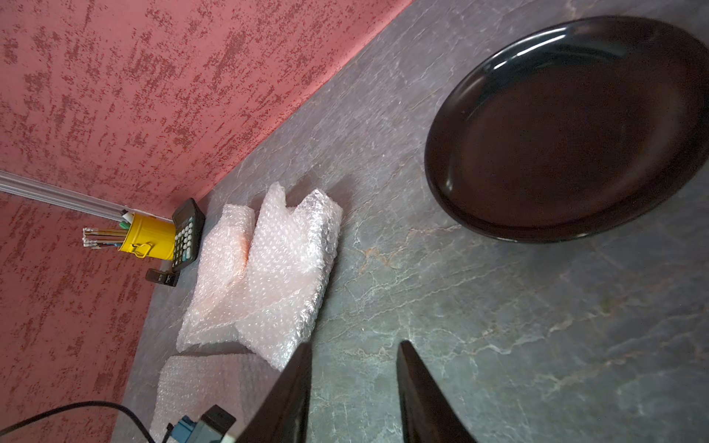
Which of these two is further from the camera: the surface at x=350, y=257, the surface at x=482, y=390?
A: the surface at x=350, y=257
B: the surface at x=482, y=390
A

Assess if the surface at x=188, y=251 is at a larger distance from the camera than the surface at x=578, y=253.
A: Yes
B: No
A

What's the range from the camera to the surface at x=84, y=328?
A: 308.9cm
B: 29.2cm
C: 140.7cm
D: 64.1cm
D

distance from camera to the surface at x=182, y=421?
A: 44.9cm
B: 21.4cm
B

